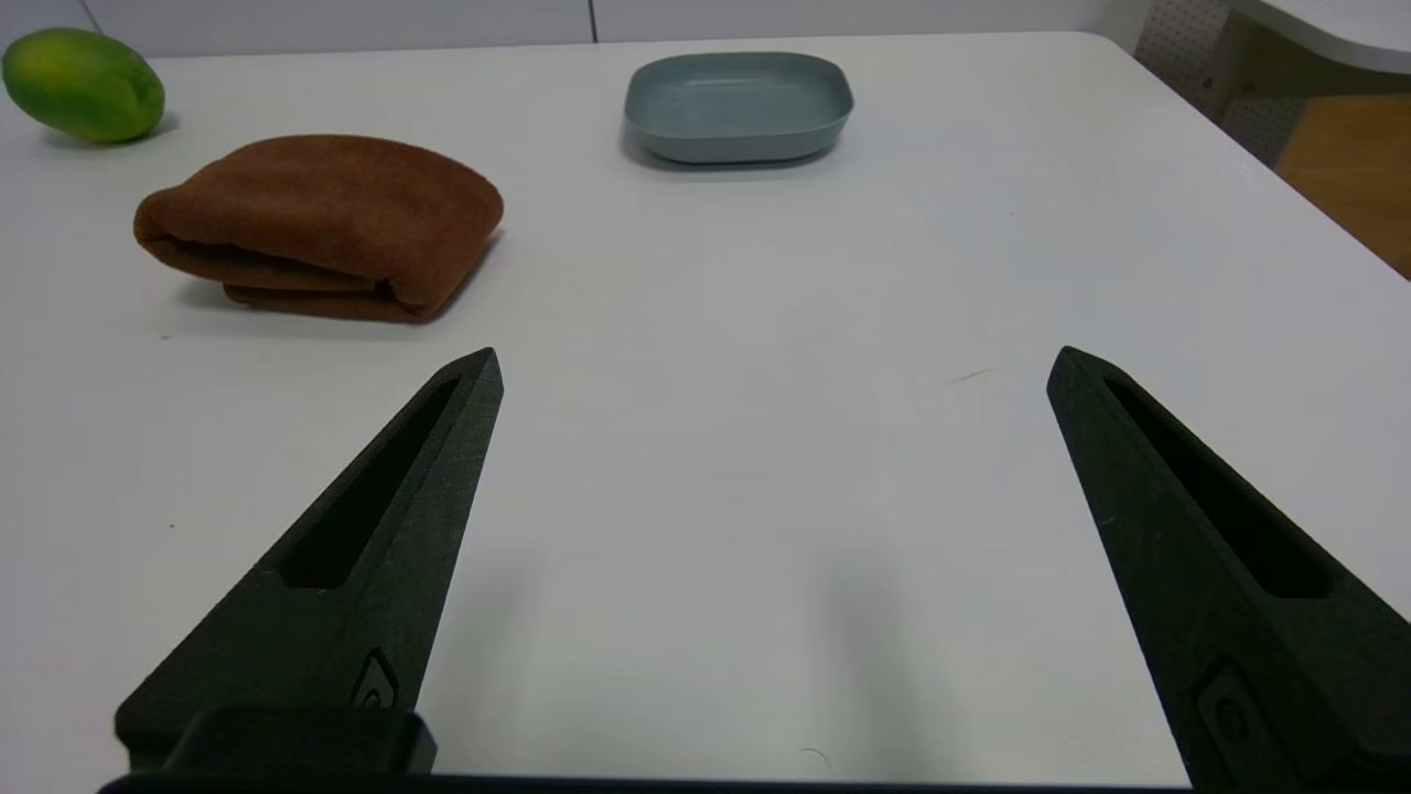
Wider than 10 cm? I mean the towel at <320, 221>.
no
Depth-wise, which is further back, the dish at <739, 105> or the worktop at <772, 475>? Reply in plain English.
Seen from the camera, of the dish at <739, 105> and the worktop at <772, 475> the further one is the dish.
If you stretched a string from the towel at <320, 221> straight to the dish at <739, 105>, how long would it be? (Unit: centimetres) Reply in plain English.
The direct distance between the towel at <320, 221> and the dish at <739, 105> works out to 28.0 cm.
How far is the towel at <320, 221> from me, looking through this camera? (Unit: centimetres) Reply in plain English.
The estimated depth of the towel at <320, 221> from the camera is 28.5 cm.
